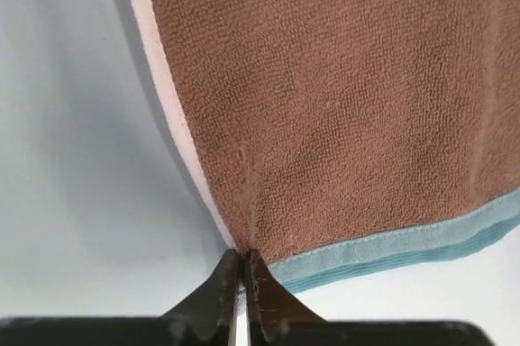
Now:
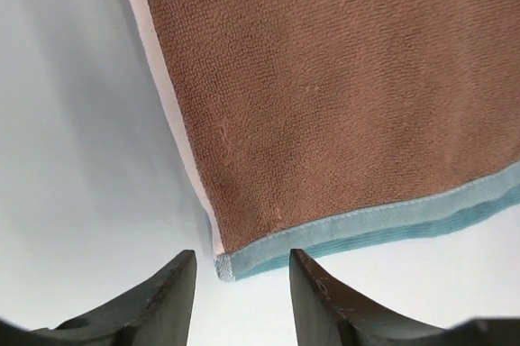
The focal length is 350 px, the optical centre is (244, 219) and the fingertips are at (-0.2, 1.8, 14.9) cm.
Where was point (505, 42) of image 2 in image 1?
out of view
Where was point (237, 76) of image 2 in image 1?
[254, 90]
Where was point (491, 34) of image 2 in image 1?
[515, 48]
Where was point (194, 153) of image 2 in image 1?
[208, 181]
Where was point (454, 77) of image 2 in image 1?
[483, 93]
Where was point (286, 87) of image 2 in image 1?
[306, 103]
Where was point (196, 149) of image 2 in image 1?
[210, 176]
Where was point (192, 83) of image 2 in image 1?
[202, 101]
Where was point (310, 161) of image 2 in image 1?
[329, 184]
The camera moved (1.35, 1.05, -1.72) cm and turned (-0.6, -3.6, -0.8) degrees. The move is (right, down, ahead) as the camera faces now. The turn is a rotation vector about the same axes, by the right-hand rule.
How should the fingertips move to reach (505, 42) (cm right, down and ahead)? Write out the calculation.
Same point in image 1: out of view, so can't triangulate
Depth by eye ≈ 14.3 cm
Right of the camera ≈ 11.0 cm
Down from the camera ≈ -7.4 cm
From the fingertips = (right, down, depth) − fingertips = (11.0, -7.4, 14.3) − (-0.2, 1.8, 14.9) = (11.2, -9.2, -0.6) cm
Would closing now pinch that exact spot? no
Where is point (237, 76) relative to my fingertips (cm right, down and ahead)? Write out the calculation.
Same point in image 1: (254, 90)
Lens distortion: small
Corrected for the turn = (254, 90) rotated by (0.6, 3.6, 0.8) degrees = (278, 86)
Parallax in x = 278 − 237 = 41 px
Pixels from centre = 278 − 244 = 34 px
Depth = (focal length × move right − pixels from centre × move ahead) / parallax = (350 × 1.35 − 34 × (-1.72)) / 41 = (472.5 − (-58.48)) / 41 = 530.98 / 41 = 13.0 cm
Right of the camera = (x − centre x) × depth / focal length = (237 − 244) × 13.0 / 350 = -0.3 cm
Down from the camera = (y − centre y) × depth / focal length = (76 − 219) × 13.0 / 350 = -5.3 cm
From the fingertips = (right, down, depth) − fingertips = (-0.3, -5.3, 13.0) − (-0.2, 1.8, 14.9) = (-0.1, -7.1, -1.9) cm
Would closing now pinch that exact spot? no
